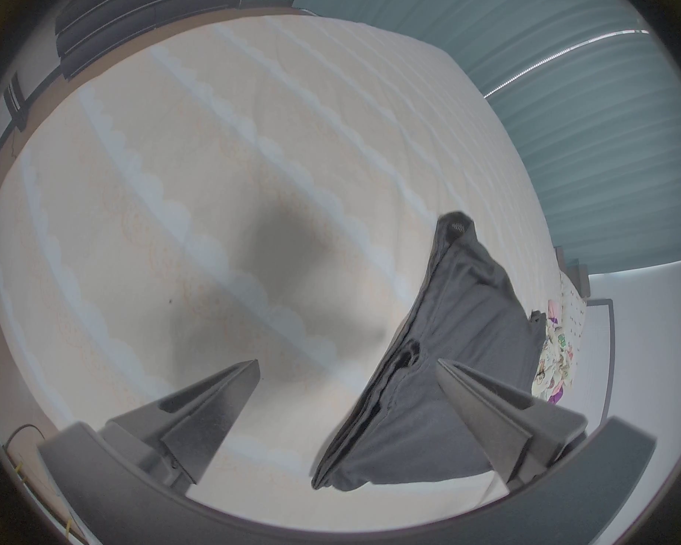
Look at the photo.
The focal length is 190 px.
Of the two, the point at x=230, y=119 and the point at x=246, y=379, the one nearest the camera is the point at x=246, y=379.
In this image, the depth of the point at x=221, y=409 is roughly 2 inches.
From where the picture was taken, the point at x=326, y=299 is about 5 inches away.
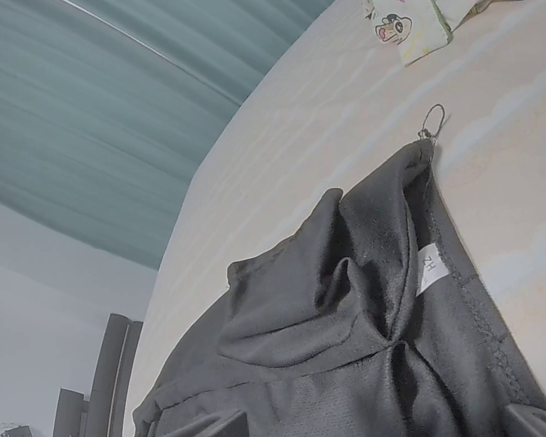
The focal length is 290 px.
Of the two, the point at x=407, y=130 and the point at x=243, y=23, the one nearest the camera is the point at x=407, y=130.
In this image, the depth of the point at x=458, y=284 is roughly 4 inches.
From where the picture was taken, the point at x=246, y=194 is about 17 inches away.
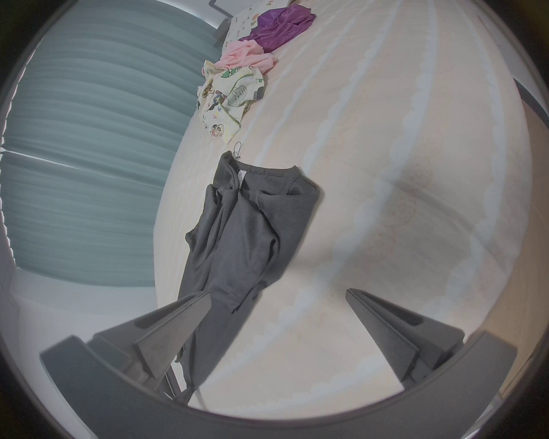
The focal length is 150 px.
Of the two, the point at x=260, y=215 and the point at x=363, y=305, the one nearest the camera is the point at x=363, y=305.
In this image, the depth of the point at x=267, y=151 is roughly 7 inches.
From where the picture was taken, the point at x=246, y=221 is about 6 inches away.
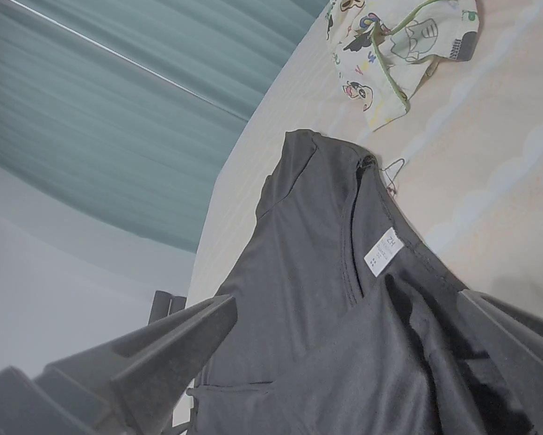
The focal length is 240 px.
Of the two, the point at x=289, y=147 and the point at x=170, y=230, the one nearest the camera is the point at x=289, y=147.
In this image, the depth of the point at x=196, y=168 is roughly 76 inches.
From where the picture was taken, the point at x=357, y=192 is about 8 inches away.
